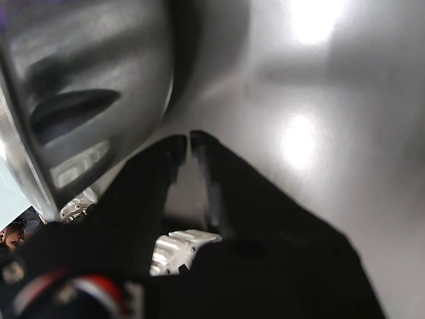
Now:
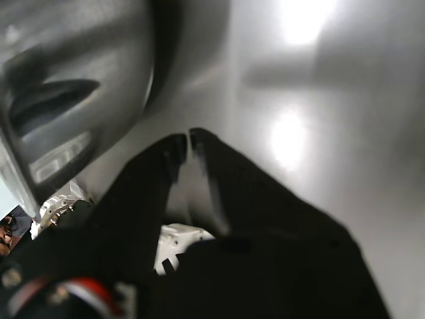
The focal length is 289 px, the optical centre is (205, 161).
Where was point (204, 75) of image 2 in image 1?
[221, 83]
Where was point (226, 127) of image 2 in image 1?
[243, 133]
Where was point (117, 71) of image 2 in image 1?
[139, 79]
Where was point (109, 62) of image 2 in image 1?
[130, 70]
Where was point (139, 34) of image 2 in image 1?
[158, 44]
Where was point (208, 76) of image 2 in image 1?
[225, 83]
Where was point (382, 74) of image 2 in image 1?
[388, 77]
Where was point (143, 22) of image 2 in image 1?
[162, 33]
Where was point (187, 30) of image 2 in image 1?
[204, 40]
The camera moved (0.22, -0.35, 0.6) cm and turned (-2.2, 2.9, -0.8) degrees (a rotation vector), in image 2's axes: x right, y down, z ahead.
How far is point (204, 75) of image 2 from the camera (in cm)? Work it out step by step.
Match in image 1: (221, 83)
Lens distortion: small
With the camera's turn undone = (221, 83) rotated by (2.2, -2.9, 0.8) degrees = (208, 71)
Shift in x = 208 - 204 = 4 px, too small to triangulate
Depth by eye ≈ 14.5 cm
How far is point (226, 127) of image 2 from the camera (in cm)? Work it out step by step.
Match in image 1: (243, 133)
Lens distortion: small
With the camera's turn undone = (243, 133) rotated by (2.2, -2.9, 0.8) degrees = (229, 122)
Shift in y = 122 - 127 = -5 px, too small to triangulate
Depth by eye ≈ 15.7 cm
